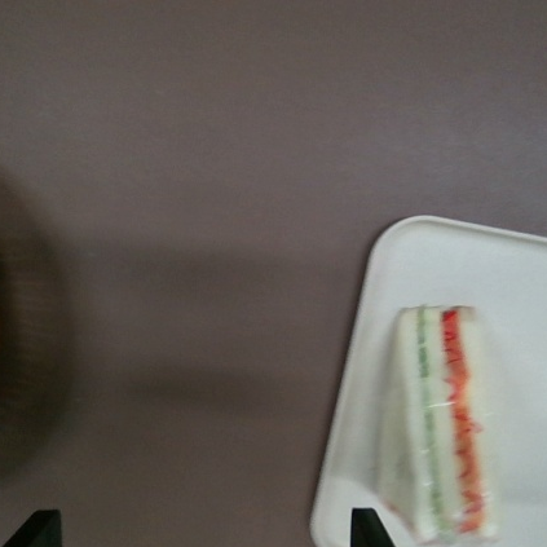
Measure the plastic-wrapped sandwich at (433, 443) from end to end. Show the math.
Physical size ≈ 14.9 cm
Endpoints: (424, 306), (440, 541)
Size in the image = √((440 - 424)² + (541 - 306)²) = 236 px
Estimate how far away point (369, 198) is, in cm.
33.6
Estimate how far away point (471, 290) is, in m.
0.340
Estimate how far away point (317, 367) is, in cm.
36.3
